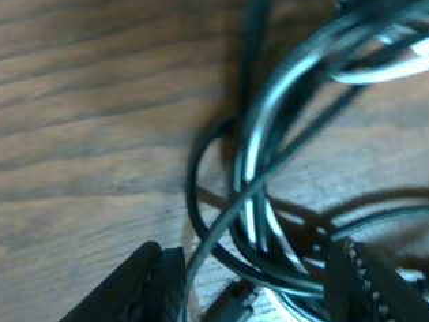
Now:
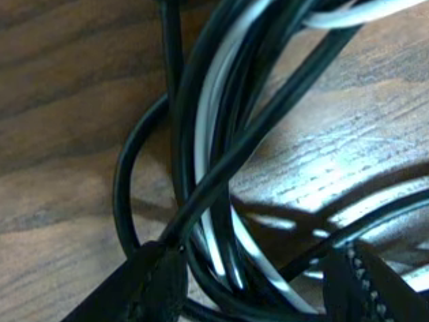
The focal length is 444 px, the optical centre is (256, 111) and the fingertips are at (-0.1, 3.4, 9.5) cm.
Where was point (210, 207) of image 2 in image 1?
[252, 198]
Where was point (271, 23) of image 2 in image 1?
[313, 75]
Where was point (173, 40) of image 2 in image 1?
[244, 77]
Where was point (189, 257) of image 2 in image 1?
[232, 230]
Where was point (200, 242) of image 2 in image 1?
[242, 219]
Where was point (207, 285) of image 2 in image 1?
[243, 248]
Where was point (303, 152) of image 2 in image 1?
[318, 168]
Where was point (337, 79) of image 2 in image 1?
[349, 120]
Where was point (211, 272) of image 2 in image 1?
[247, 240]
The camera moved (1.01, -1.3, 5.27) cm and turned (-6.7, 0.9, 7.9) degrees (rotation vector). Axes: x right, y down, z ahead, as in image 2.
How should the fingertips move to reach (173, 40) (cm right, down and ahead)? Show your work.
Match in image 1: (244, 77)
Lens distortion: small
Corrected for the turn = (244, 77) rotated by (6.7, -0.9, -7.9) degrees = (229, 27)
Parallax in x = 229 - 173 = 56 px
Pixels from centre = 229 - 256 = -27 px
Depth = (focal length · move right - pixels from centre · move ahead) / parallax = (444 · 1.01 - (-27) · 5.27) / 56 = (448.44 - (-142.29)) / 56 = 590.73 / 56 = 10.5 cm
Right of the camera = (x - centre x) · depth / focal length = (173 - 256) · 10.5 / 444 = -2.0 cm
Down from the camera = (y - centre y) · depth / focal length = (40 - 111) · 10.5 / 444 = -1.7 cm
From the fingertips = (right, down, depth) - fingertips = (-2.0, -1.7, 10.5) - (-0.1, 3.4, 9.5) = (-1.9, -5.1, 1.0) cm
Between the fingers? no
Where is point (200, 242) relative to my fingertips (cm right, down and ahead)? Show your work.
Match in image 1: (242, 219)
Lens distortion: small
Corrected for the turn = (242, 219) rotated by (6.7, -0.9, -7.9) degrees = (247, 167)
Parallax in y = 167 - 242 = -75 px
Pixels from centre = 167 - 111 = 56 px
Depth = (focal length · move down - pixels from centre · move ahead) / parallax = (444 · (-1.3) - 56 · 5.27) / (-75) = (-577.2 - 295.12) / (-75) = -872.32 / (-75) = 11.6 cm
Right of the camera = (x - centre x) · depth / focal length = (200 - 256) · 11.6 / 444 = -1.5 cm
Down from the camera = (y - centre y) · depth / focal length = (242 - 111) · 11.6 / 444 = 3.4 cm
From the fingertips = (right, down, depth) - fingertips = (-1.5, 3.4, 11.6) - (-0.1, 3.4, 9.5) = (-1.4, 0.0, 2.1) cm
Between the fingers? no
